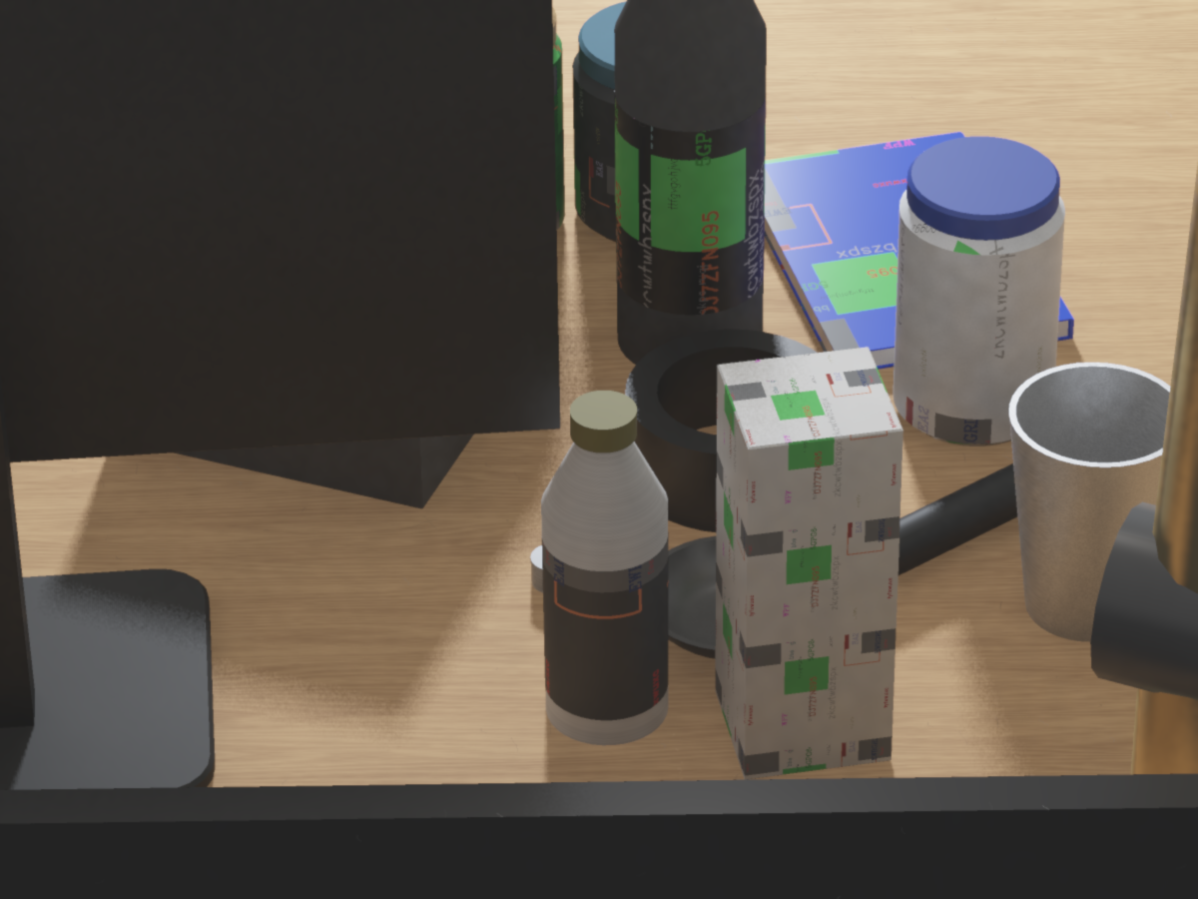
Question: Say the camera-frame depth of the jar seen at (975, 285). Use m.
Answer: 2.22

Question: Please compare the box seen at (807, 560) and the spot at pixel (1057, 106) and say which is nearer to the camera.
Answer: box seen at (807, 560)

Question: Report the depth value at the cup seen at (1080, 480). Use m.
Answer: 2.09

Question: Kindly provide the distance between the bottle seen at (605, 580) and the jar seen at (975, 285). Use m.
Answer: 0.29

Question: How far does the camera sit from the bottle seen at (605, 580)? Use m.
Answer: 2.04

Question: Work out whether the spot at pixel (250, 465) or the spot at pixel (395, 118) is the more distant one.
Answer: spot at pixel (250, 465)

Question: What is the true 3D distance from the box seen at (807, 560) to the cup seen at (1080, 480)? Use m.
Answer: 0.16

